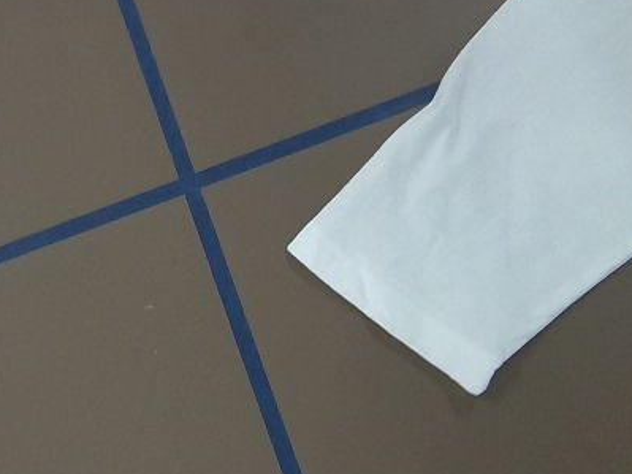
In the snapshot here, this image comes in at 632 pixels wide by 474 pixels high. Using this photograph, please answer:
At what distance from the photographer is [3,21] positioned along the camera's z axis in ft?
1.454

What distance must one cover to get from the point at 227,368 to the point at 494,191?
0.181 metres

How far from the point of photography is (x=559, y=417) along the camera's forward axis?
16.10 inches

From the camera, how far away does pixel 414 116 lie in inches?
17.16

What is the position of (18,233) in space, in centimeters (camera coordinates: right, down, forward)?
(-17.5, -0.2, 42.0)

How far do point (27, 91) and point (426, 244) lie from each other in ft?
0.839

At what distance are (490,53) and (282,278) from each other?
180mm

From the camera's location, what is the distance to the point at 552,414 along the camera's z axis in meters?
0.409

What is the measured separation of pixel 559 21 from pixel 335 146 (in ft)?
0.497

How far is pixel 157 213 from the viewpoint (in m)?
0.424

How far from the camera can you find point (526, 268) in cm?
42.1

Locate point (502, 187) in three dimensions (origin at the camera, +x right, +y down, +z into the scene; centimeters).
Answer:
(10.5, -2.8, 42.9)

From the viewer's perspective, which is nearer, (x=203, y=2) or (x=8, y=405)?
(x=8, y=405)

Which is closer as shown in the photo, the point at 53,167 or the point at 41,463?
the point at 41,463

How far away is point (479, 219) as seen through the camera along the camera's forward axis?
0.426 metres

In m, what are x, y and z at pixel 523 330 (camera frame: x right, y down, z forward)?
(0.112, 0.051, 0.414)

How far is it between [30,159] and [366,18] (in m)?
0.219

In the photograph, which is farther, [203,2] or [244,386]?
[203,2]

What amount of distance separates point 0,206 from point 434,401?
274 millimetres

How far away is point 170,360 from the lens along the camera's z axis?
1.345ft

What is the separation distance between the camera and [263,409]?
1.334ft
